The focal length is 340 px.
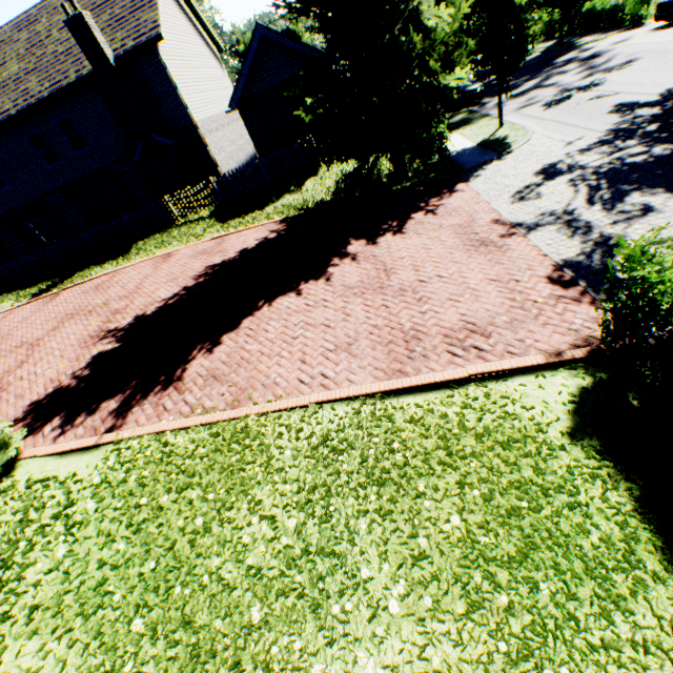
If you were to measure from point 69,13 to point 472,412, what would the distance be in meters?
22.9

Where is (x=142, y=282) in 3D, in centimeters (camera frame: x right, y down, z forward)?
(-704, -197, 1222)

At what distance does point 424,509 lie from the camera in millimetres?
3770

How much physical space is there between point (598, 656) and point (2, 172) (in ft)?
96.4

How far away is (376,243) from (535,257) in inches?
161

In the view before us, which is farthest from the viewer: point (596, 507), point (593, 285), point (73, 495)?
point (593, 285)

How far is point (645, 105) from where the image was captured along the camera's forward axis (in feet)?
37.5

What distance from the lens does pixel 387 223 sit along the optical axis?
10664 millimetres

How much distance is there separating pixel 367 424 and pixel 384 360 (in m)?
1.35

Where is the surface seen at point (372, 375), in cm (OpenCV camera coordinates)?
(61, 66, 564)

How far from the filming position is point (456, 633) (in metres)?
2.93

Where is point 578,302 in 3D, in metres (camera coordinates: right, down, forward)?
(4.24, -0.60, 5.89)

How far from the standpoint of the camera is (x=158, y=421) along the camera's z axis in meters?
6.01

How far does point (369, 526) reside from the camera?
3670 millimetres

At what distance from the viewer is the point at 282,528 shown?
3.96m

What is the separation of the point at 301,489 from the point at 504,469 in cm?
247

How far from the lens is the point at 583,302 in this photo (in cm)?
586

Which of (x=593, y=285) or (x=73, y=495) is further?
(x=593, y=285)

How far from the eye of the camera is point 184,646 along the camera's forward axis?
10.8ft

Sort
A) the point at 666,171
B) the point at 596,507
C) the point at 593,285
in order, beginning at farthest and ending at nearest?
the point at 666,171, the point at 593,285, the point at 596,507

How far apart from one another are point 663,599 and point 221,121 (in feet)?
84.9

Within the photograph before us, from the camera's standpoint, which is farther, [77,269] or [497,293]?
[77,269]
